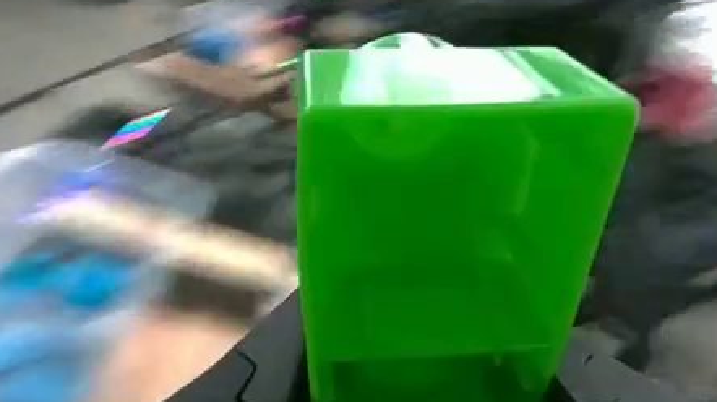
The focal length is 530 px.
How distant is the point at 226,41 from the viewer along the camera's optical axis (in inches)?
69.55

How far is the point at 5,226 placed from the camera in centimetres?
51.4

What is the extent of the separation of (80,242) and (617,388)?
0.638 m

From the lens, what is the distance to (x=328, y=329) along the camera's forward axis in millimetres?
66

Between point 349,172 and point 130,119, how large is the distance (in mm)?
2094

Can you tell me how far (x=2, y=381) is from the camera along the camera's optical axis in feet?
1.386

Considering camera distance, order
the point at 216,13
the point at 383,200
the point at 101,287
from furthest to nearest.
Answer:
the point at 216,13 > the point at 101,287 > the point at 383,200

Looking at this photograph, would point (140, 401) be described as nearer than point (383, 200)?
No

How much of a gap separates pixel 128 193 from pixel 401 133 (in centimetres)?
57.5

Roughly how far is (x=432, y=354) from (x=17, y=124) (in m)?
3.310

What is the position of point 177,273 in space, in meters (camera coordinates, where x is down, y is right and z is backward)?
(0.093, -0.233, -0.669)

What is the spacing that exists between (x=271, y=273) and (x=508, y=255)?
2.294 ft

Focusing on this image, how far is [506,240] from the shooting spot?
0.208 ft

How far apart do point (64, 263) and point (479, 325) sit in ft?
1.959

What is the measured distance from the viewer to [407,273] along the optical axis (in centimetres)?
6.4

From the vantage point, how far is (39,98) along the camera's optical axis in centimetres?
316.4

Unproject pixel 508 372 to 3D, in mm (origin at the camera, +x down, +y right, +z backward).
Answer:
(23, 20, -70)

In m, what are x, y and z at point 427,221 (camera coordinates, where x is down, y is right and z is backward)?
(0.002, 0.008, -0.062)

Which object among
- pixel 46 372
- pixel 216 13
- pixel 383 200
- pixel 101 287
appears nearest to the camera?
pixel 383 200

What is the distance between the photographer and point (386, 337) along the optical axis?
0.068m

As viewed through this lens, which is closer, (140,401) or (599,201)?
(599,201)

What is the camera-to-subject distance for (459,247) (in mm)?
63

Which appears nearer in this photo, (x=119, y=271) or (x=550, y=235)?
(x=550, y=235)
